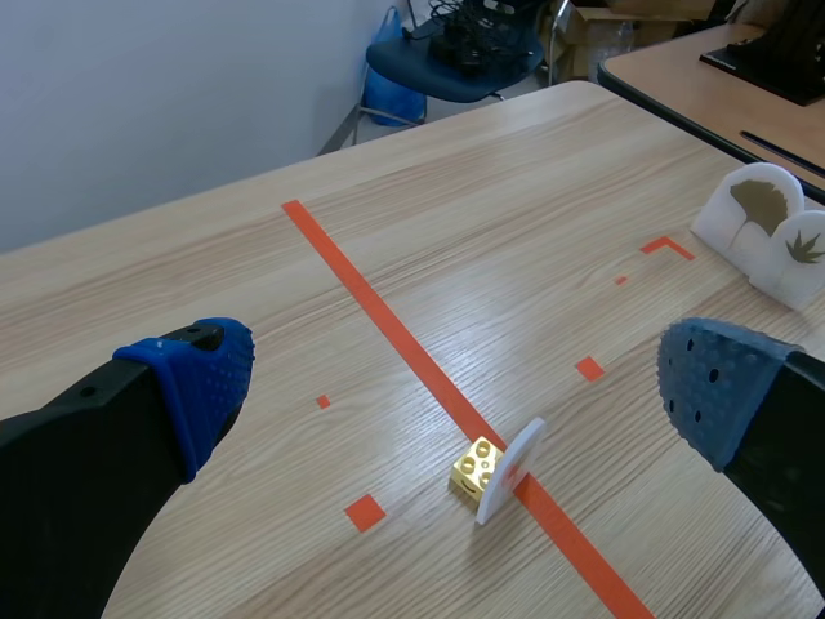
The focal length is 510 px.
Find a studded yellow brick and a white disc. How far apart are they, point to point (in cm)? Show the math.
Studded yellow brick: pixel (471, 471), depth ≈ 33.8 cm
White disc: pixel (517, 461), depth ≈ 30.9 cm
Offset in the image plane ≈ 2.9 cm
Depth offset = 33.8 - 30.9 = 2.9 cm
Distance = sqrt(offset in the image plane^2 + depth offset^2) = sqrt(2.9^2 + 2.9^2) = 4.1 cm
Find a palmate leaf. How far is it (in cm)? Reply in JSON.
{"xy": [803, 252], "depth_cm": 45.4}
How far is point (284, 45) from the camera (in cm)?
134.2
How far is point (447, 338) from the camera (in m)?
0.43
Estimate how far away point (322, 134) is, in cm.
174.0
